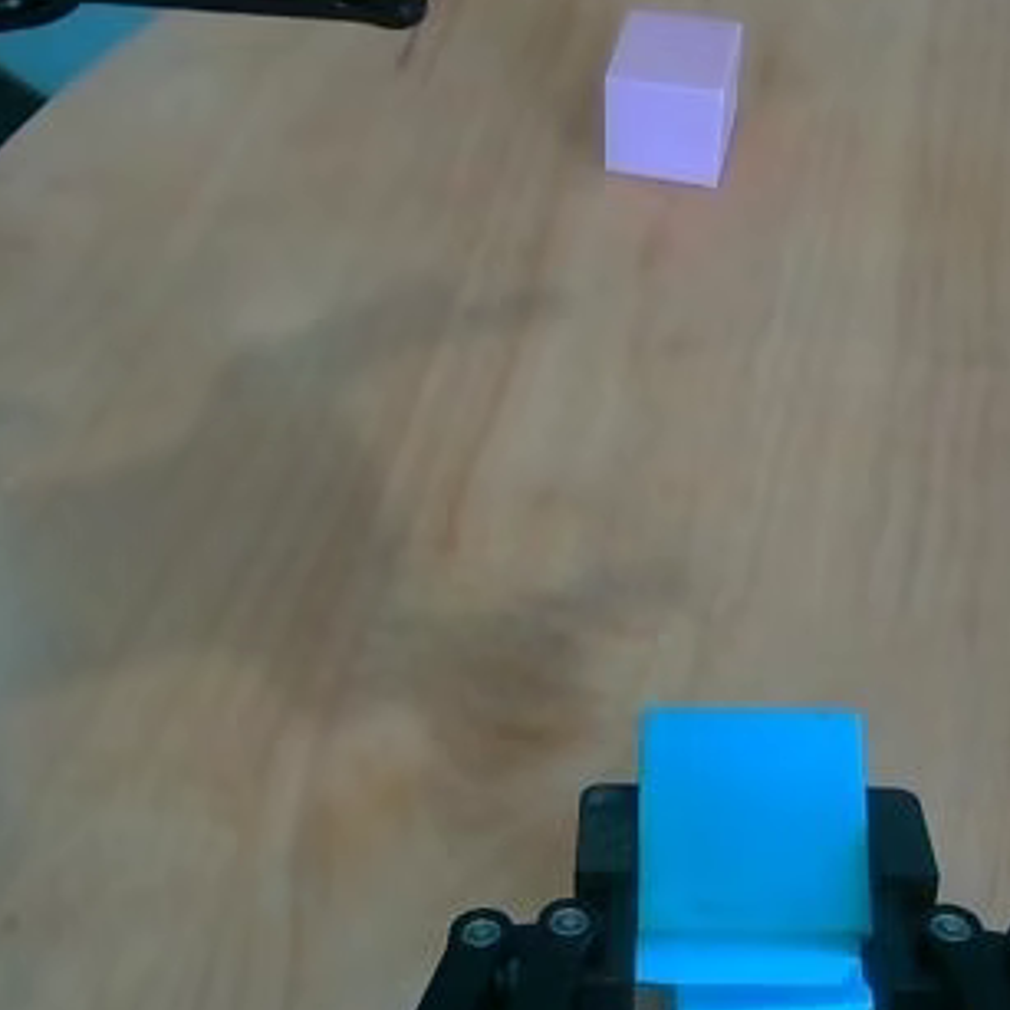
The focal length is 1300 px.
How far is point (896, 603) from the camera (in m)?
0.270
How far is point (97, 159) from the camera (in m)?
0.341
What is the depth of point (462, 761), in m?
0.247
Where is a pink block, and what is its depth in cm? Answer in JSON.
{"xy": [676, 64], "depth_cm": 32.3}
